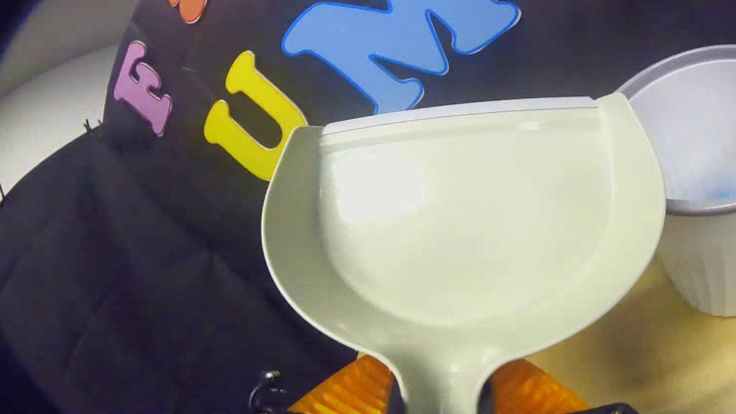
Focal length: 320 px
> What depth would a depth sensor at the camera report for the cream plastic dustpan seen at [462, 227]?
The depth is 15.4 cm.
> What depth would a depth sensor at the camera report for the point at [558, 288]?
The depth is 12.3 cm.
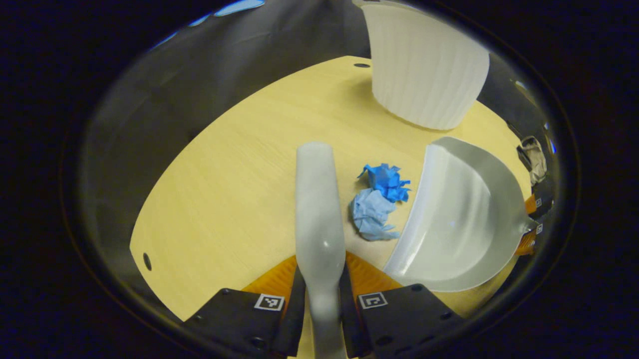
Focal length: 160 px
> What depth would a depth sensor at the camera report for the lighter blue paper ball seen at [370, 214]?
The depth is 15.2 cm.
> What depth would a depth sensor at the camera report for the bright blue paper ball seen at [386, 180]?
The depth is 15.9 cm.
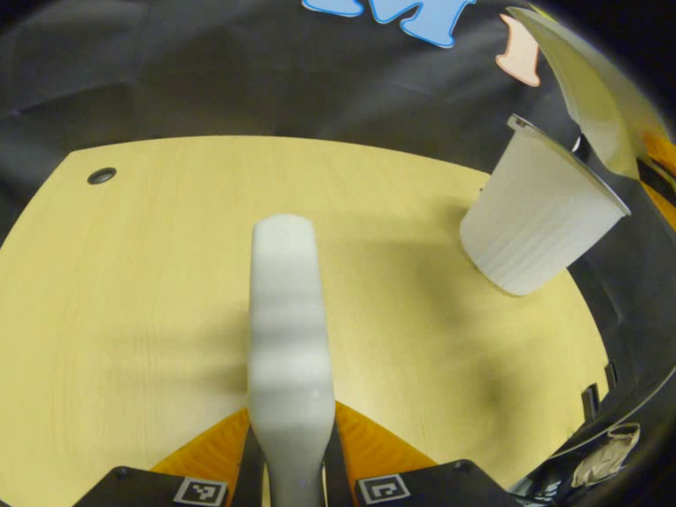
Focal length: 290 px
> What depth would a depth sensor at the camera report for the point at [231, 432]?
The depth is 9.4 cm.
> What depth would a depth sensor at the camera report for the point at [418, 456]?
The depth is 8.0 cm.
